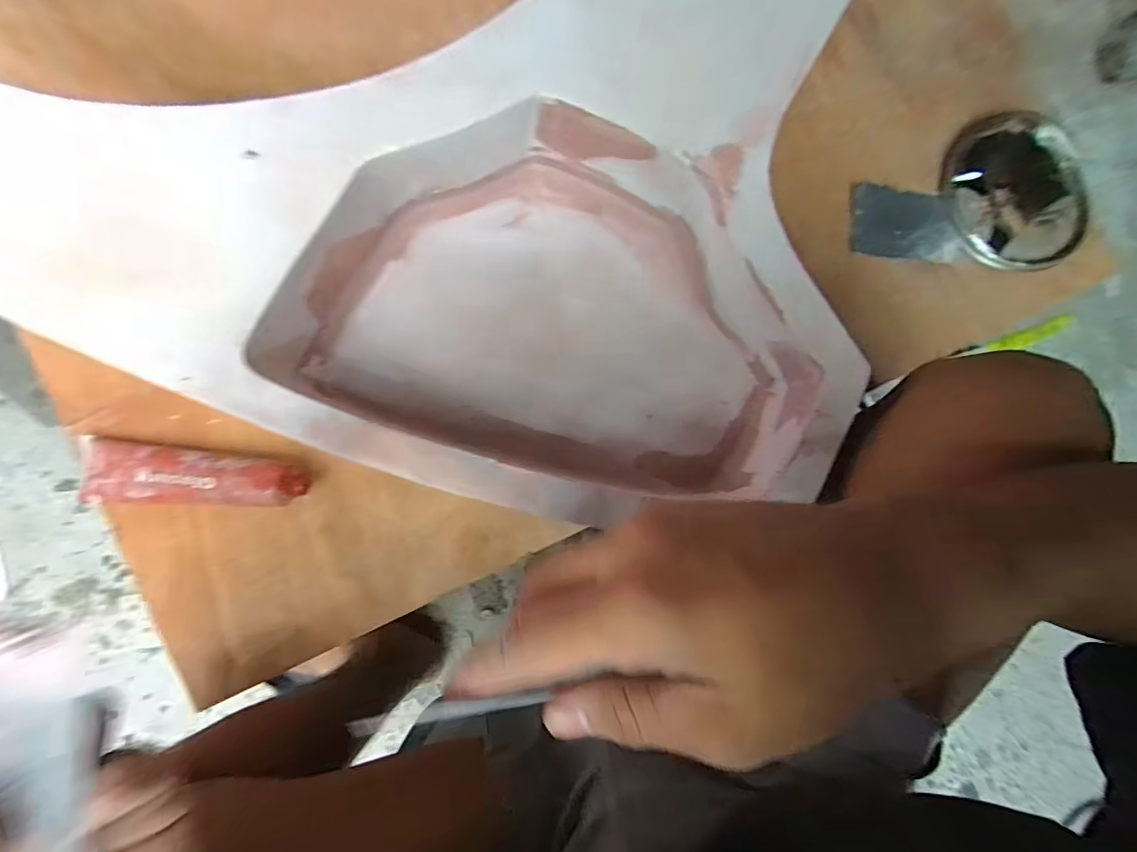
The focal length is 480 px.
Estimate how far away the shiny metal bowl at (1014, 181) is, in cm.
48.1
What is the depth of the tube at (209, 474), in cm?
37.4
